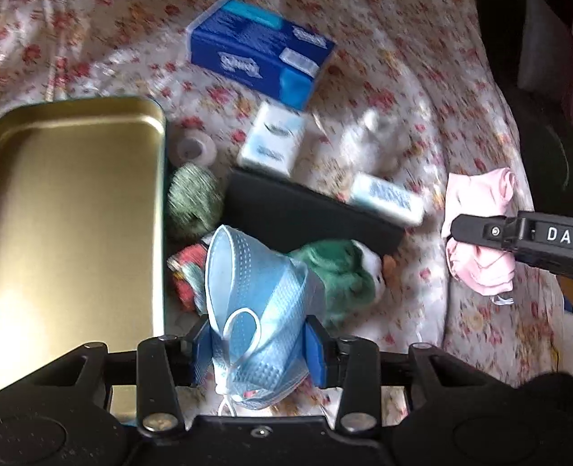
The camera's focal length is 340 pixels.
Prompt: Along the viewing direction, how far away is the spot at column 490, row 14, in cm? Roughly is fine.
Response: I'd say 78 cm.

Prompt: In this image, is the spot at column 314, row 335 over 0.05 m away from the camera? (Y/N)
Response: Y

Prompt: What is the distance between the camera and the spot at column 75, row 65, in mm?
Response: Around 319 mm.

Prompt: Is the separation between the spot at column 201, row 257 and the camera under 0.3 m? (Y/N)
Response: Y

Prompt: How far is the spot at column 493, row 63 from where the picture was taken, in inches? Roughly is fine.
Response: The depth is 32 in.

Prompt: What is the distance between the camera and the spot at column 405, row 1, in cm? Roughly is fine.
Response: That's 60 cm.

